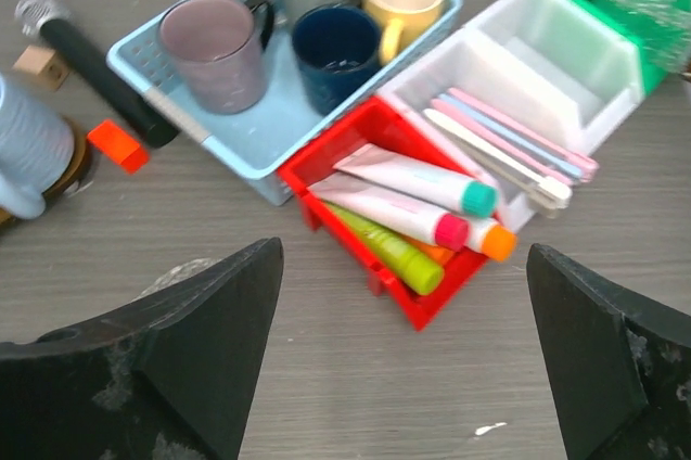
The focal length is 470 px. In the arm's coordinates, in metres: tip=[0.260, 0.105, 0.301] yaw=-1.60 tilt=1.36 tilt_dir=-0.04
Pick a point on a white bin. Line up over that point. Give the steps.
White bin: at (496, 75)
Going straight down, the gripper lands at: (394, 372)
Offset right in the picture ≈ 0.097 m
Offset up in the picture ≈ 0.275 m
Picture right, in the arm's axes = (cos(yaw), sin(yaw)) = (cos(-1.60), sin(-1.60)) = (-0.029, -1.000)
Picture up, in the arm's axes = (-sin(yaw), cos(yaw)) = (1.000, -0.029)
Move = offset right · picture right + offset up · picture up = 0.097 · (-0.029, -1.000) + 0.275 · (1.000, -0.029) = (0.272, -0.105) m
Goal = tip + move = (0.260, 0.105) + (0.272, -0.105) = (0.532, 0.000) m
Distance to move = √(0.272² + (-0.105)²) = 0.292 m
Lined up before the move (within 0.02 m)? 0.292 ≥ 0.02, so no
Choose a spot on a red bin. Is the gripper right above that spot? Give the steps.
Red bin: at (425, 303)
Going straight down, the gripper lands at: (394, 372)
Offset right in the picture ≈ 0.025 m
Offset up in the picture ≈ 0.050 m
Picture right, in the arm's axes = (cos(yaw), sin(yaw)) = (cos(-1.60), sin(-1.60)) = (-0.029, -1.000)
Picture up, in the arm's axes = (-sin(yaw), cos(yaw)) = (1.000, -0.029)
Move = offset right · picture right + offset up · picture up = 0.025 · (-0.029, -1.000) + 0.050 · (1.000, -0.029) = (0.049, -0.026) m
Goal = tip + move = (0.260, 0.105) + (0.049, -0.026) = (0.309, 0.079) m
Distance to move = √(0.049² + (-0.026)²) = 0.055 m
Lined up (within 0.02 m)? 0.055 ≥ 0.02, so no
